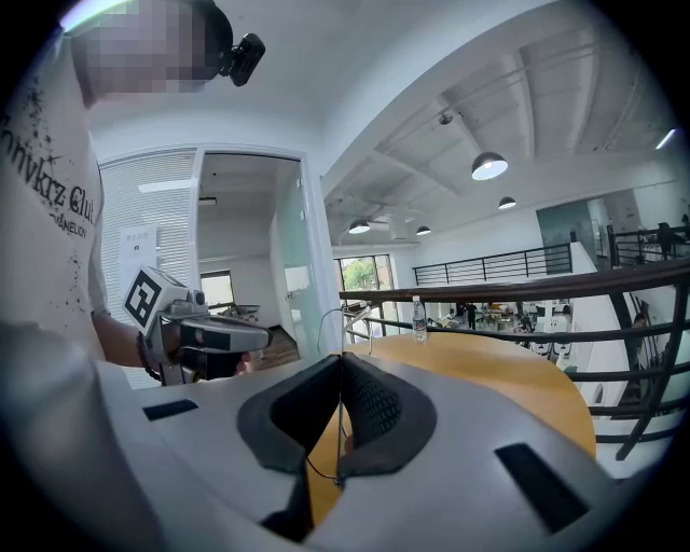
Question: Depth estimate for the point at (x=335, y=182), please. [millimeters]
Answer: 1579 millimeters

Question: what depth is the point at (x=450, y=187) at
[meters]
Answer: 4.214 meters

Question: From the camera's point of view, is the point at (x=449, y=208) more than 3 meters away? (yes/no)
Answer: Yes

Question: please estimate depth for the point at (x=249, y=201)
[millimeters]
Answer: 2991 millimeters

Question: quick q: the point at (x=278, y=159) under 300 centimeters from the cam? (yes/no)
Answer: Yes

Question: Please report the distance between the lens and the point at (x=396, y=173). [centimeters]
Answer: 340.7 centimeters

